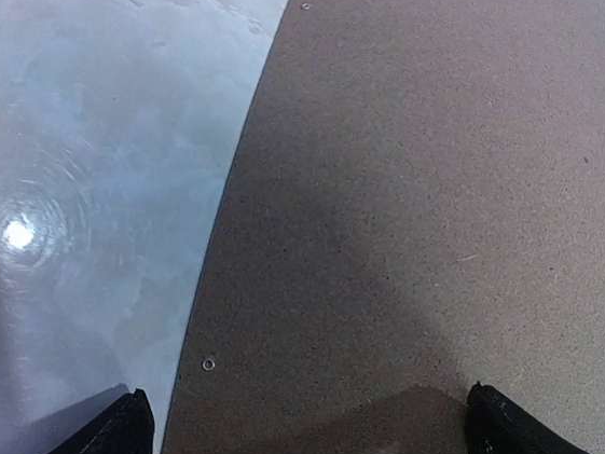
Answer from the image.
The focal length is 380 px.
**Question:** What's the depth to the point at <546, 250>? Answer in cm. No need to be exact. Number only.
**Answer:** 10

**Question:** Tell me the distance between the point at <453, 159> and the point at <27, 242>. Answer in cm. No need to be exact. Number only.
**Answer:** 13

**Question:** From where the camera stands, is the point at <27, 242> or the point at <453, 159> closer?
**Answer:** point at <27, 242>

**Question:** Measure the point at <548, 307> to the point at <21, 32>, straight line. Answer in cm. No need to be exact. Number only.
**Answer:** 18

